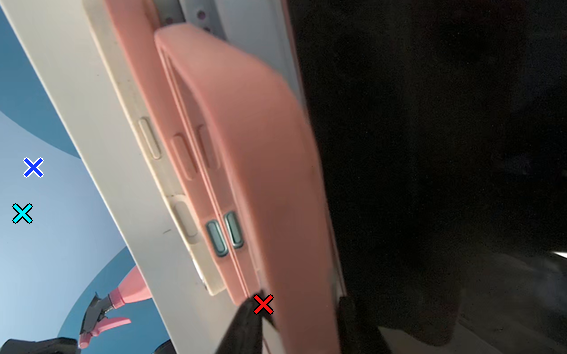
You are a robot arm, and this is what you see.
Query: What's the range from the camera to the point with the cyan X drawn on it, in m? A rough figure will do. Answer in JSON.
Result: {"value_m": 0.61}
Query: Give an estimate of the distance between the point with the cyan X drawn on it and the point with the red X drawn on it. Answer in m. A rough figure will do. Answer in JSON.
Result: {"value_m": 0.73}
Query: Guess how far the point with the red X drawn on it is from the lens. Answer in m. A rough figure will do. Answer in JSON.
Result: {"value_m": 0.09}
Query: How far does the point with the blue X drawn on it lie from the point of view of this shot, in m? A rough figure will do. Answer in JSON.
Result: {"value_m": 0.60}
